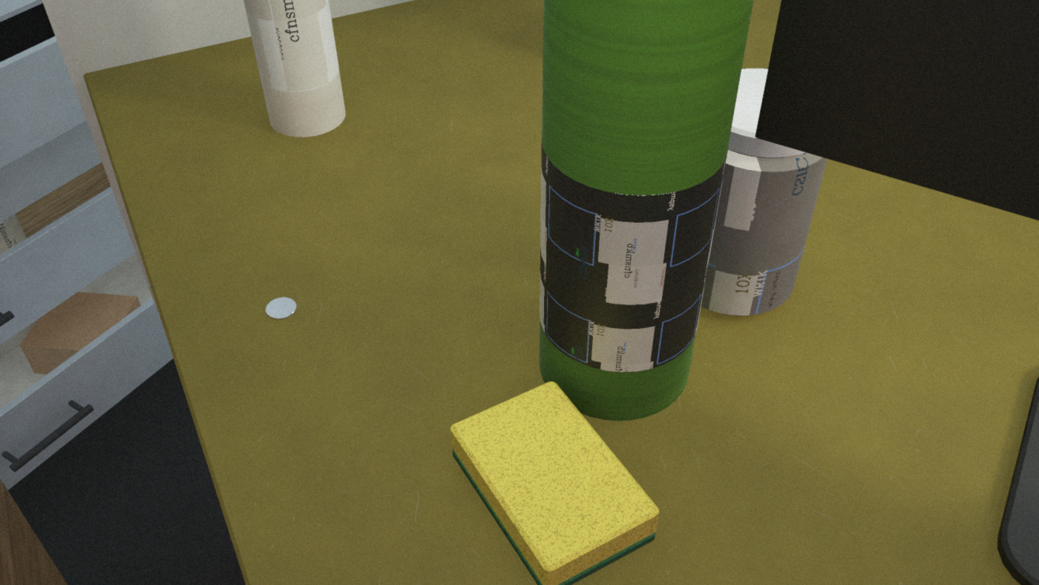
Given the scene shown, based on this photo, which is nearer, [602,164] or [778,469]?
[602,164]

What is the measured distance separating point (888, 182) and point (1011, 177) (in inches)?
10.97

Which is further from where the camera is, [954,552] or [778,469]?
[778,469]

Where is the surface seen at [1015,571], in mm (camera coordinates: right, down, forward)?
(234, 131, 442)

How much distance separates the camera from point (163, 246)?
633 mm

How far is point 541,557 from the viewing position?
0.43m

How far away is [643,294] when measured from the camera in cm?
45.5

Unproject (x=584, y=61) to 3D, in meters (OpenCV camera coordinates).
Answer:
(0.026, -0.094, 0.381)

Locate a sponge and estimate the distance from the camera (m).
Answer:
[553,485], 0.457 m

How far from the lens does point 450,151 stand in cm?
71.4

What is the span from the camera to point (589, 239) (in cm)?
43.9

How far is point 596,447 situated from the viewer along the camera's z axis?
475 mm

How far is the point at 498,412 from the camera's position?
1.614ft

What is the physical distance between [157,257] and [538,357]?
26.8 cm

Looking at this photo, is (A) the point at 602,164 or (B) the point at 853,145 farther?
(B) the point at 853,145

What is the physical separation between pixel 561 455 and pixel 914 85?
237 millimetres

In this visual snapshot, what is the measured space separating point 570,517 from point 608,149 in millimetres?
174

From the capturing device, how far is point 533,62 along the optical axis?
813 millimetres
